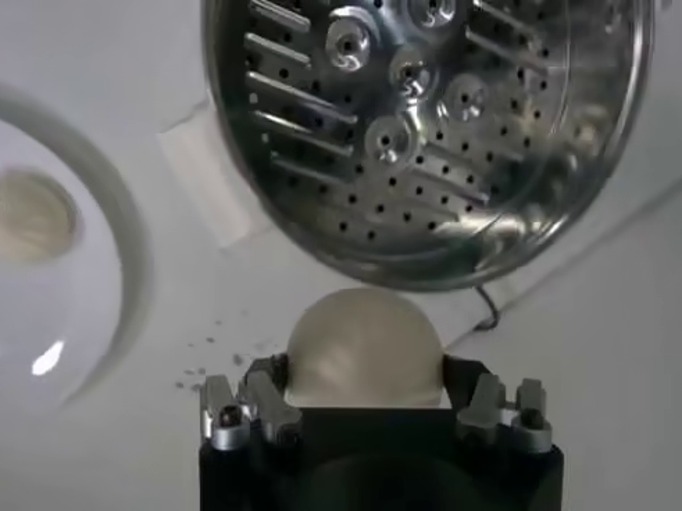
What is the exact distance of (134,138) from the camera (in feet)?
1.44

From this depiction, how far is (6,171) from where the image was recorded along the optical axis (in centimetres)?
40.9

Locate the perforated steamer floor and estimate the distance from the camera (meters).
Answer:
[428, 127], 0.356 meters

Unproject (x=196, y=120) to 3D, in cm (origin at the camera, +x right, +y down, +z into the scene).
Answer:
(-8.6, -8.0, 27.0)

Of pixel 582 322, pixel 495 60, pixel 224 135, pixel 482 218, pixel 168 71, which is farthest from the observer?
pixel 582 322

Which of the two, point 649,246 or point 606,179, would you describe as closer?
point 606,179

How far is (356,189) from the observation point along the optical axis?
14.14 inches

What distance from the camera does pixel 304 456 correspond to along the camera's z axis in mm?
140

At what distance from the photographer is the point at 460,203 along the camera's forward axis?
0.38m

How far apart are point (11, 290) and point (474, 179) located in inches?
17.66

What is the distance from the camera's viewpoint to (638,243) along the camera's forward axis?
0.60 meters

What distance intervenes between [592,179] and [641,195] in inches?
14.66

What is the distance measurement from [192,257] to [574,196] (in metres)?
0.36

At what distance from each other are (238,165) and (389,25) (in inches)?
6.61

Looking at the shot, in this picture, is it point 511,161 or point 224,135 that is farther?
point 511,161

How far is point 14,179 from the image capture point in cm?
41.2

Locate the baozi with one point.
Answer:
(360, 347)

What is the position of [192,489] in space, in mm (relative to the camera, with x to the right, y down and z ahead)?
(-181, 284, 549)

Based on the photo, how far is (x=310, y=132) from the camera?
1.114 feet
